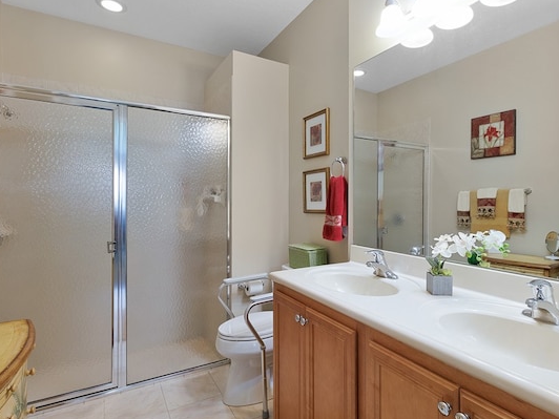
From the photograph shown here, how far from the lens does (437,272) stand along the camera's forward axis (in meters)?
1.13

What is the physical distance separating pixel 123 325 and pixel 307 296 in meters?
1.51

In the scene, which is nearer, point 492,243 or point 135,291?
point 492,243

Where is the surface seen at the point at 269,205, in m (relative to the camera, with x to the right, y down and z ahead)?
(-0.07, -0.03, 2.42)

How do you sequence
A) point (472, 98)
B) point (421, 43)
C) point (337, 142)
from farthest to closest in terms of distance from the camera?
point (337, 142), point (421, 43), point (472, 98)

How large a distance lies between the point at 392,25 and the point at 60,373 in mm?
2791

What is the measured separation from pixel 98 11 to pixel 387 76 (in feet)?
7.21

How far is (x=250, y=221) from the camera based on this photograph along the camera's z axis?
2.36 m

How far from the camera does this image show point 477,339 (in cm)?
90

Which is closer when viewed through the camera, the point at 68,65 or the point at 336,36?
the point at 336,36

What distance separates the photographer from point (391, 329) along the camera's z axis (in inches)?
32.3

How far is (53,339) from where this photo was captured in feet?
6.56

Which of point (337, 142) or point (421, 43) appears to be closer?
point (421, 43)

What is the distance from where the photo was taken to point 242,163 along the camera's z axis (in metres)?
2.33

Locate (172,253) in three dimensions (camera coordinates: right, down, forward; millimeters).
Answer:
(-763, 319, 2240)

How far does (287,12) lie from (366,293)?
2.09 metres

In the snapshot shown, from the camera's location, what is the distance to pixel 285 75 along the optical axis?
2.45 m

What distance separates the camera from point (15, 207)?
6.05ft

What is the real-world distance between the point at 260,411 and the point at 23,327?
1.30m

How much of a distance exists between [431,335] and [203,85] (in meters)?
2.85

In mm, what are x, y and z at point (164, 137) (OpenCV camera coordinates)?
(-803, -510, 2198)

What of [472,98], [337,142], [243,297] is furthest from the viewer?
[243,297]

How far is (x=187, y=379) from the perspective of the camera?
2145mm
